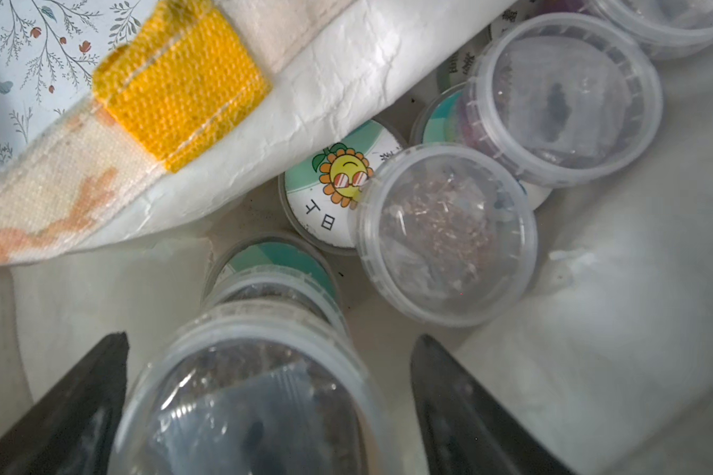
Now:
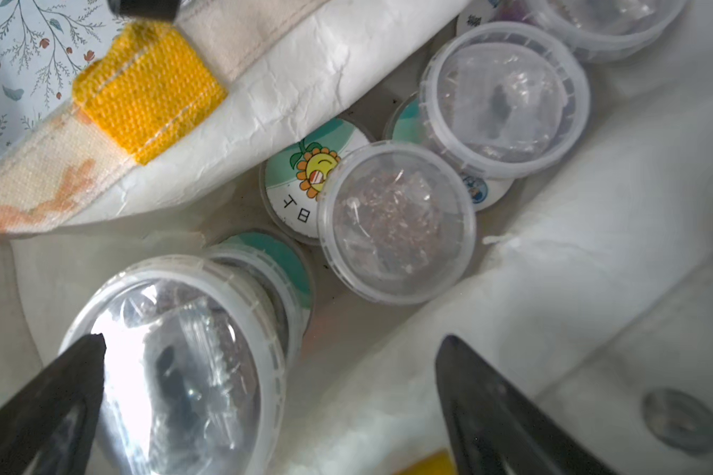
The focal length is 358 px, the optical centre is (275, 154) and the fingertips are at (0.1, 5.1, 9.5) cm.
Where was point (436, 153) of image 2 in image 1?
[491, 157]
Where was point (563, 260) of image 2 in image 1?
[647, 280]
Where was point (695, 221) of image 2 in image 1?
out of view
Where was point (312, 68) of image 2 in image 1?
[359, 59]
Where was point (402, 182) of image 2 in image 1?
[451, 189]
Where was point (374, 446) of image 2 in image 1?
out of view
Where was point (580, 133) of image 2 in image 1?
[652, 137]
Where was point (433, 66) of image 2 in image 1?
[484, 60]
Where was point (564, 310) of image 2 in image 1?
[662, 339]
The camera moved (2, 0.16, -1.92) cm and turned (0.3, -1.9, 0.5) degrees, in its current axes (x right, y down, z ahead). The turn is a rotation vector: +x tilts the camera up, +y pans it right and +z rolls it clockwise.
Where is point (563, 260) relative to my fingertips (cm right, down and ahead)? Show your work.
Same point in image 1: (647, 280)
Lens distortion: small
With the camera's turn undone = (647, 280) rotated by (-0.3, 1.9, -0.5) degrees = (674, 283)
Shift in x = 674 − 563 = 111 px
Pixels from centre = 674 − 275 = 399 px
Depth = (focal length × move right − pixels from centre × move ahead) ÷ shift = (358 × 2 − 399 × (-1.92)) ÷ 111 = (716 − (-766.08)) ÷ 111 = 1482.08 ÷ 111 = 13.4 cm
Right of the camera ≈ 10.9 cm
Down from the camera ≈ 3.7 cm
From the fingertips = (right, down, depth) − fingertips = (10.9, 3.7, 13.4) − (0.1, 5.1, 9.5) = (10.8, -1.4, 3.9) cm
Between the fingers? no
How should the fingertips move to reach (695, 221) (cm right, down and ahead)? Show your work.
Same point in image 1: out of view, so can't triangulate
Depth by eye ≈ 11.1 cm
Right of the camera ≈ 13.1 cm
Down from the camera ≈ 1.9 cm
From the fingertips = (right, down, depth) − fingertips = (13.1, 1.9, 11.1) − (0.1, 5.1, 9.5) = (13.0, -3.2, 1.6) cm
Between the fingers? no
